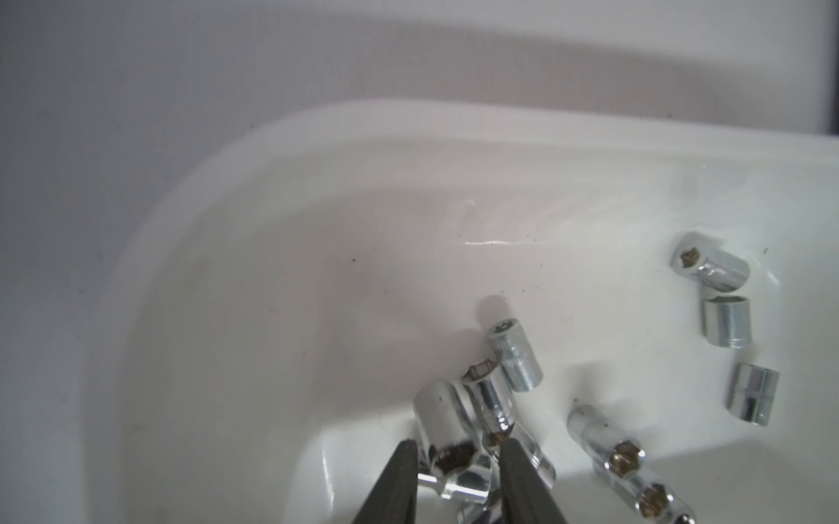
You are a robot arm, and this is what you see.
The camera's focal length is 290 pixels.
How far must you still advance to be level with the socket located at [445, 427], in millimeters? 11
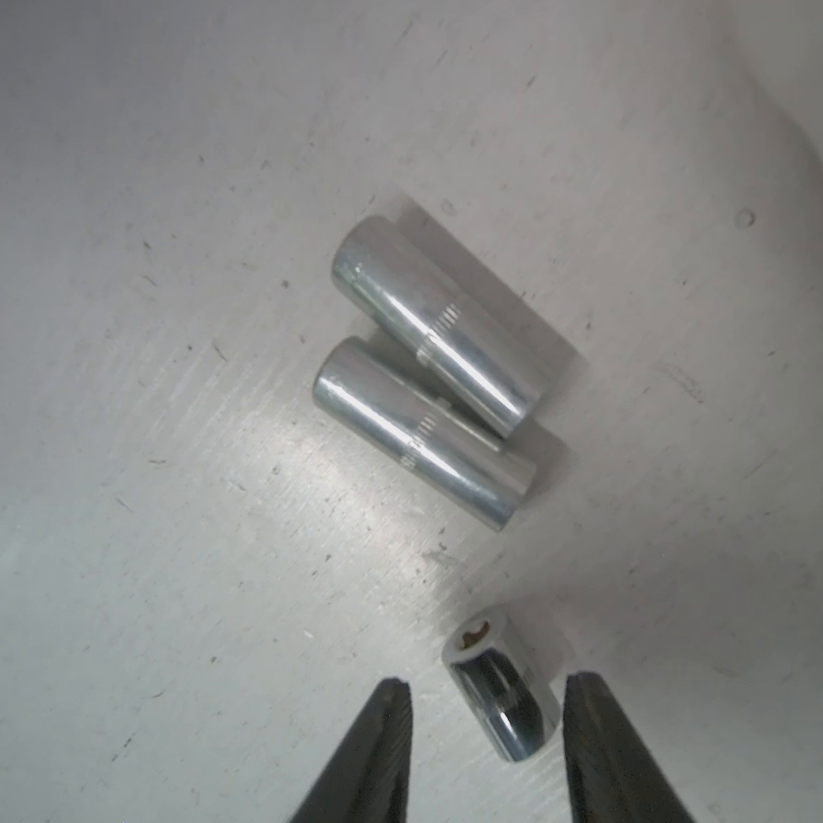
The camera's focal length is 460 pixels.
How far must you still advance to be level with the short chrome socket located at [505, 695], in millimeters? 6
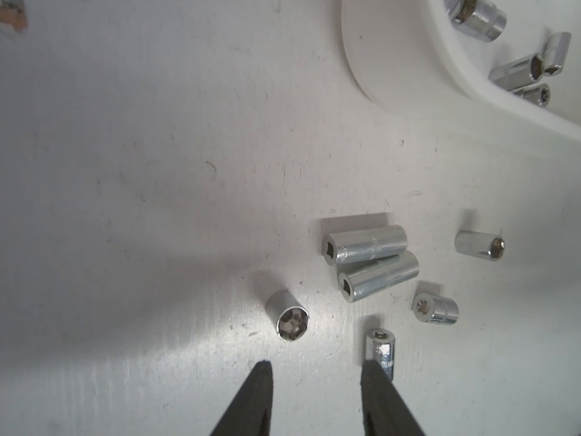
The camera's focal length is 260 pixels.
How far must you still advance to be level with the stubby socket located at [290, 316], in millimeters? 34
